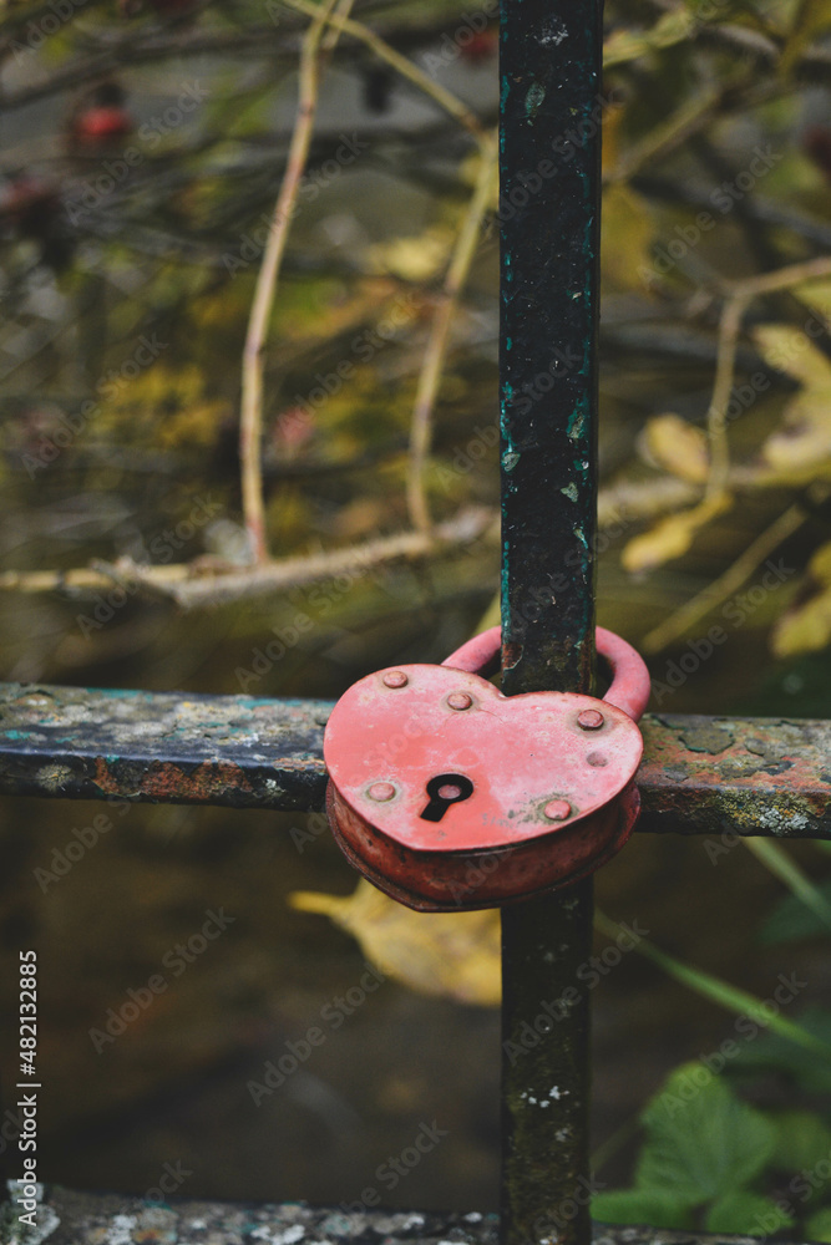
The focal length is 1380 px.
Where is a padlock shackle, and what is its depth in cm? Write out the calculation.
Location: (607, 646)
Edges: (457, 649), (647, 679)
Size in pixels = sqrt((647 - 457)^2 + (679 - 649)^2) = 192 px
True size ≈ 3.9 cm
Depth = focal length * true size / size in pixels = 1380 * 3.9 / 192 = 28.0 cm
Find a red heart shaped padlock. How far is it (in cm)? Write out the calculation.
Location: (481, 777)
Edges: (327, 802), (641, 752)
Size in pixels = sqrt((641 - 327)^2 + (802 - 752)^2) = 318 px
True size ≈ 5.8 cm
Depth = focal length * true size / size in pixels = 1380 * 5.8 / 318 = 25.2 cm
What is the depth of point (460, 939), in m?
0.411
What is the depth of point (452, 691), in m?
0.258
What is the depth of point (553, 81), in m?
0.248
